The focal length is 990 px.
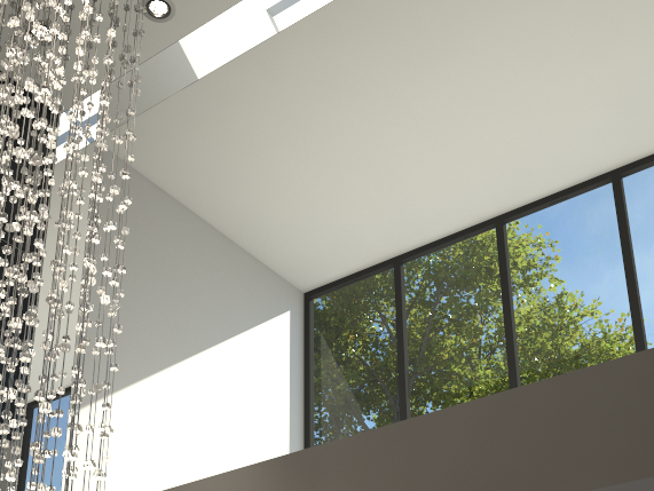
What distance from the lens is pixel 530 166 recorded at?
7038 mm

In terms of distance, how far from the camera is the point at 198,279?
282 inches

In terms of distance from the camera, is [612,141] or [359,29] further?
[612,141]

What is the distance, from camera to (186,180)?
23.3 feet

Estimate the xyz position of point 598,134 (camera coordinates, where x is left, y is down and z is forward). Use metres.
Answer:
(-1.76, -0.69, 6.79)

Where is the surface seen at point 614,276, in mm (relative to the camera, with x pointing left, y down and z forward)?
(-1896, 214, 6682)

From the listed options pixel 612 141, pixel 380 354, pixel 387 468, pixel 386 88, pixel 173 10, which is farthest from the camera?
pixel 380 354

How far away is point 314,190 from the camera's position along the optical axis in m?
7.22

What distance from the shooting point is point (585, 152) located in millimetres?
6933

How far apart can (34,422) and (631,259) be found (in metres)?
3.92

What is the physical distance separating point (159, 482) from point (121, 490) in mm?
349

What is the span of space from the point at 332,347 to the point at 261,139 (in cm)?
189

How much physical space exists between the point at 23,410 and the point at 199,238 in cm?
328

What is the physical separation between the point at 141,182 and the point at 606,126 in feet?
10.2

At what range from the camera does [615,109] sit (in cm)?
660

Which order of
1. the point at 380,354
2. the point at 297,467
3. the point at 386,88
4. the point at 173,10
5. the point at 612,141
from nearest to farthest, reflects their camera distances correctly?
1. the point at 297,467
2. the point at 173,10
3. the point at 386,88
4. the point at 612,141
5. the point at 380,354

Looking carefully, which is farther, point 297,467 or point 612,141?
point 612,141

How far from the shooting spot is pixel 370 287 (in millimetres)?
7930

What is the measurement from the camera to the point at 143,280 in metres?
6.64

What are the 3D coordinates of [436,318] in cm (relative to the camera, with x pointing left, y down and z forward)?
(-81, 54, 739)

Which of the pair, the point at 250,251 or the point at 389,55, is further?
the point at 250,251

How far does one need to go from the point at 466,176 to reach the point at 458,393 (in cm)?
149

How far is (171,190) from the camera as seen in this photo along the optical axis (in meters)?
7.19
